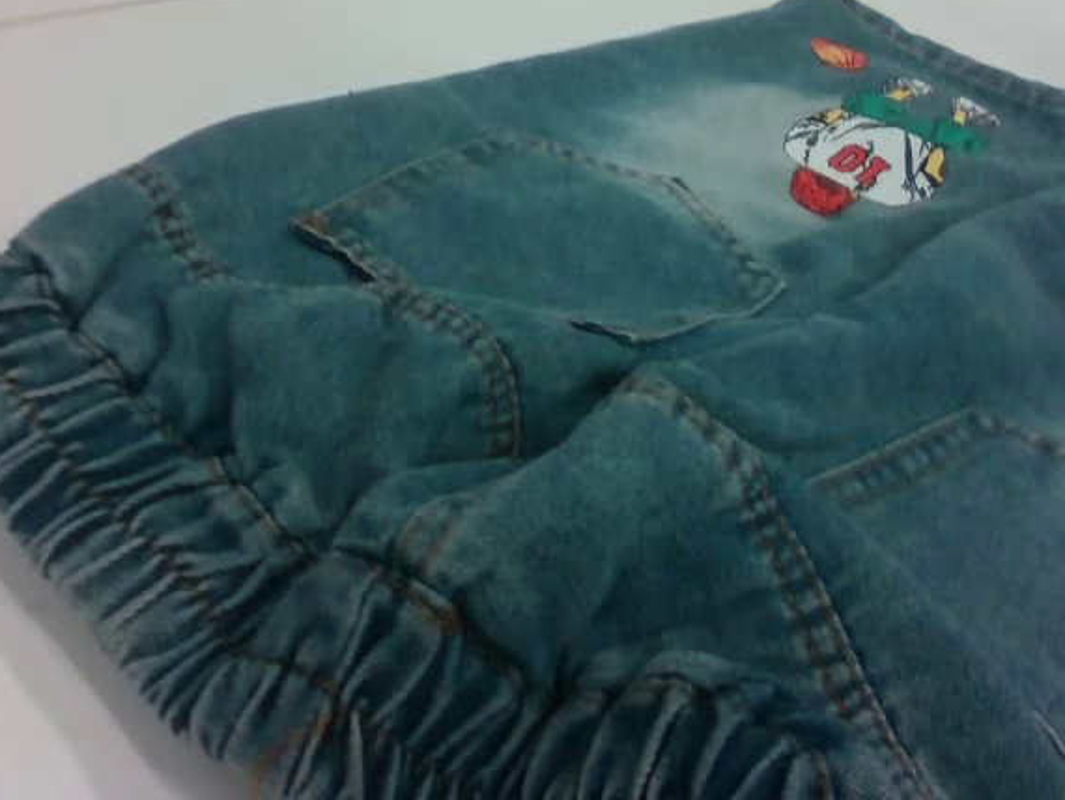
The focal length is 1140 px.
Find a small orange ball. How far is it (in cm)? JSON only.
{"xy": [839, 55], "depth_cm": 53.5}
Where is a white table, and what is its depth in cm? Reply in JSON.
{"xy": [152, 34], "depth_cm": 42.0}
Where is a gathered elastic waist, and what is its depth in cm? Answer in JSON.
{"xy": [152, 578], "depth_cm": 24.3}
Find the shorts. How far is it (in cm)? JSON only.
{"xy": [617, 410], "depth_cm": 27.9}
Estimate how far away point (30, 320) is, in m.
0.28
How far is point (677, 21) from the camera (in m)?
0.54
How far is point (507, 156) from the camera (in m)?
0.40
